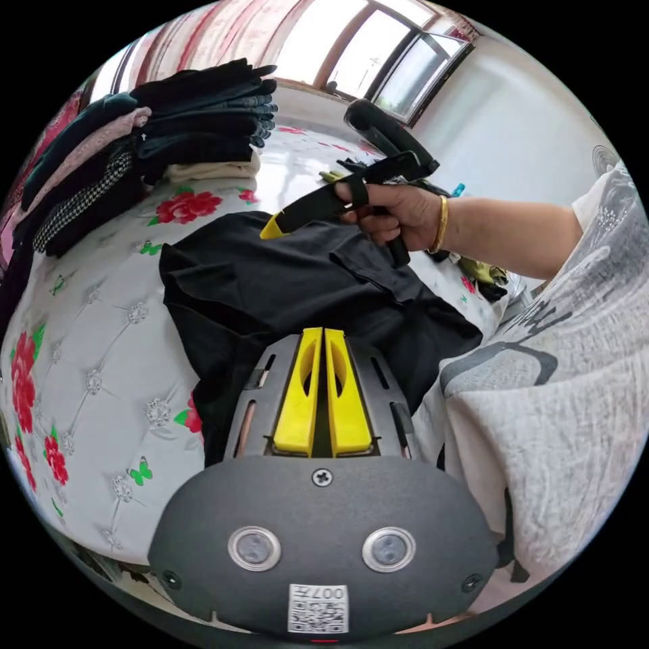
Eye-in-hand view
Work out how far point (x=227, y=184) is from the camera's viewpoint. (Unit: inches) about 17.5 in
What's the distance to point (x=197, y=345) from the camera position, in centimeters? about 22.4 cm
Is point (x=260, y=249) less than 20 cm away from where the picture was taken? no
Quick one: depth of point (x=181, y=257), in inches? about 10.4 in
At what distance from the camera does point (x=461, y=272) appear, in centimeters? about 70.9 cm
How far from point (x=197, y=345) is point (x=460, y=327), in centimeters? about 60.0 cm
